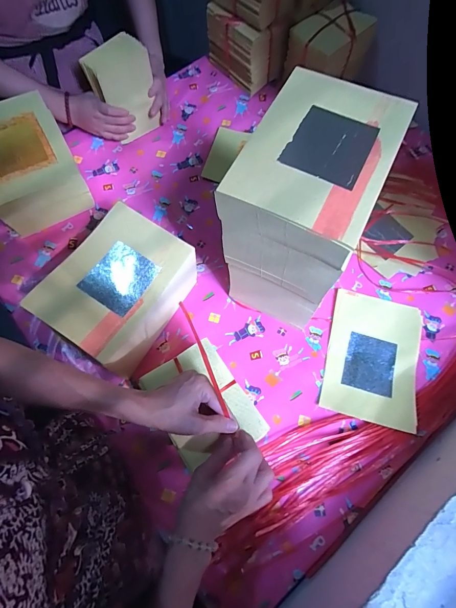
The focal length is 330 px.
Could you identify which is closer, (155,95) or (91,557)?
(91,557)

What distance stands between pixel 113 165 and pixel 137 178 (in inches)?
2.63

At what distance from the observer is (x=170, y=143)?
0.769m

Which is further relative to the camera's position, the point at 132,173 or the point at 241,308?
the point at 132,173

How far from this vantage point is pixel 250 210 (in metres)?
0.363

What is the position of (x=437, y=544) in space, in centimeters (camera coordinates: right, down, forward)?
(26.1, 30.0, 40.9)

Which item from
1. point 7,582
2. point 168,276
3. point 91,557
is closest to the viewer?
point 7,582

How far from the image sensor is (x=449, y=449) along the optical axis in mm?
524

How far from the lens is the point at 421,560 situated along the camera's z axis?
15.86 inches

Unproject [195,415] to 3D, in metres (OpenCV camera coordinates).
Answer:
(-0.039, 0.132, 0.391)

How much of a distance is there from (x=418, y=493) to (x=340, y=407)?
0.526 feet

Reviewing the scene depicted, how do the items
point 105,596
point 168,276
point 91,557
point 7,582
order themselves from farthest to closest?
point 168,276 > point 105,596 > point 91,557 > point 7,582

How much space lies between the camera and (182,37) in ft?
4.057

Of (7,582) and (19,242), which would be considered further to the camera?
(19,242)

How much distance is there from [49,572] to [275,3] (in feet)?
3.060

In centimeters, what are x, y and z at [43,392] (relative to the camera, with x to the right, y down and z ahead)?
(-19.3, 9.3, 34.5)

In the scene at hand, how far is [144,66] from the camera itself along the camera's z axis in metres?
0.671

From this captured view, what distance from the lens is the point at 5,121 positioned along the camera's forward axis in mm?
617

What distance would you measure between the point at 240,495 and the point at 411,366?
41.2cm

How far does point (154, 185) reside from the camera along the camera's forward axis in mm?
736

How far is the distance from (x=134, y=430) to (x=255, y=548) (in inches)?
10.56

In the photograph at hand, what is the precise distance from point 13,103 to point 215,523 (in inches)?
30.38

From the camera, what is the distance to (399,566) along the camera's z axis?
40.4cm
